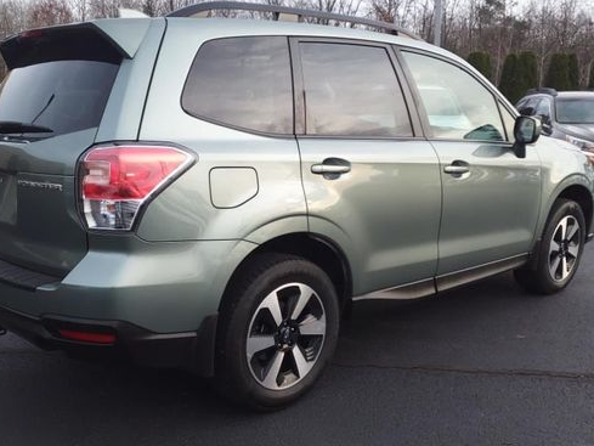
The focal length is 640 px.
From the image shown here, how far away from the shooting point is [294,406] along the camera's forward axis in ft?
10.4

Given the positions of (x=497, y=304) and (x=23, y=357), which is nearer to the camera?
(x=23, y=357)

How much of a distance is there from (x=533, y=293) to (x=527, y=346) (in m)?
1.17

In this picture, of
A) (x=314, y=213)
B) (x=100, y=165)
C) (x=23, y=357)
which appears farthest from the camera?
(x=23, y=357)

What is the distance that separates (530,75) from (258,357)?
26.8 m

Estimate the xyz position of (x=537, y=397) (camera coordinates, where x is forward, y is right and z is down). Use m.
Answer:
(3.32, 1.24, 0.90)

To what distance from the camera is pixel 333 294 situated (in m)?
3.24

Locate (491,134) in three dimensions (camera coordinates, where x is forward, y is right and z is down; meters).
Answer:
(4.26, 1.27, -0.58)

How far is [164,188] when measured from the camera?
253 cm

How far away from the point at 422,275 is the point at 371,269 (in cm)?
47

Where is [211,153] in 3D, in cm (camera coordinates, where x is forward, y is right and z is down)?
(267, -36, -29)

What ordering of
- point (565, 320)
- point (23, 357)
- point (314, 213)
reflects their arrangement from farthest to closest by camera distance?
point (565, 320)
point (23, 357)
point (314, 213)

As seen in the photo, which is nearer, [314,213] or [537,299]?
[314,213]

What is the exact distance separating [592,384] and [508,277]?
2.16 metres

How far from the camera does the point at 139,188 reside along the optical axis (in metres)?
2.50

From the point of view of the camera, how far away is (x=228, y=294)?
9.30 feet

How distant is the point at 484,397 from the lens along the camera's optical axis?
130 inches

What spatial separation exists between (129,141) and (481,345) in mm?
2605

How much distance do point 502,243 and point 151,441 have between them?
8.63 ft

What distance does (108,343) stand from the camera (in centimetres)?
253

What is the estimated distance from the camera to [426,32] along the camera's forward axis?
42.2 m

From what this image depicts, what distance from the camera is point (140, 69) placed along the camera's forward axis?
8.71 feet
